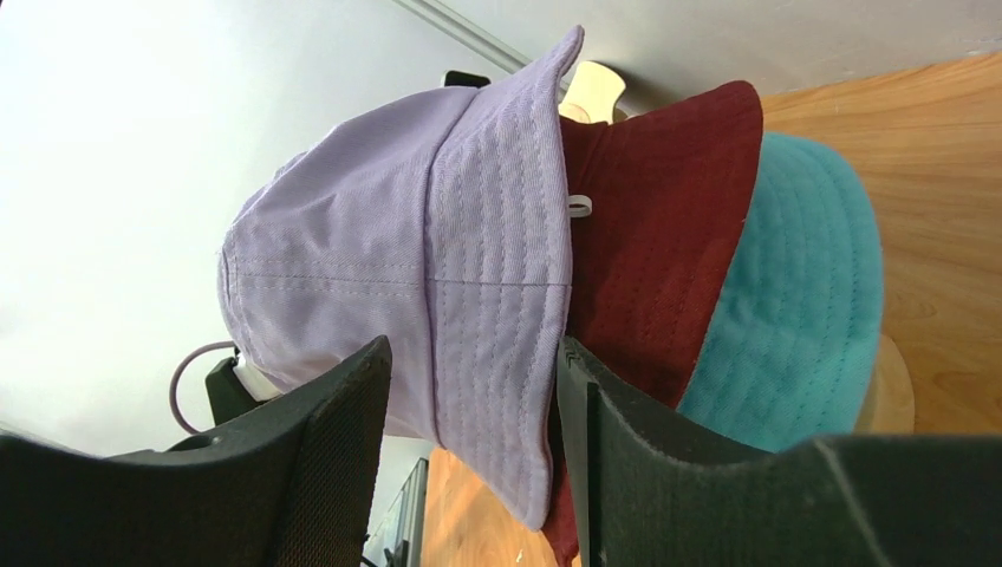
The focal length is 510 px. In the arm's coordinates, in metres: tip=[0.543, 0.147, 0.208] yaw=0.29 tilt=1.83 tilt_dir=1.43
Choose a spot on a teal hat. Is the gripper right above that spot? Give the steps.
Teal hat: pixel (783, 366)
Going straight down, the gripper lands at: (499, 360)
Gap right in the image ≈ 0.044 m
Gap up in the image ≈ -0.002 m
Image right, in the arm's axes = (cos(yaw), sin(yaw)) = (cos(0.29), sin(0.29)) = (0.958, 0.286)
Image up, in the arm's axes = (-sin(yaw), cos(yaw)) = (-0.286, 0.958)
Move = gap right × image right + gap up × image up = 0.044 × (0.958, 0.286) + (-0.002) × (-0.286, 0.958) = (0.043, 0.011) m
New position = tip + move = (0.543, 0.147) + (0.043, 0.011) = (0.586, 0.158) m
Length of the move = √(0.043² + 0.011²) = 0.044 m
Lined up (within 0.02 m)? 0.044 ≥ 0.02, so no
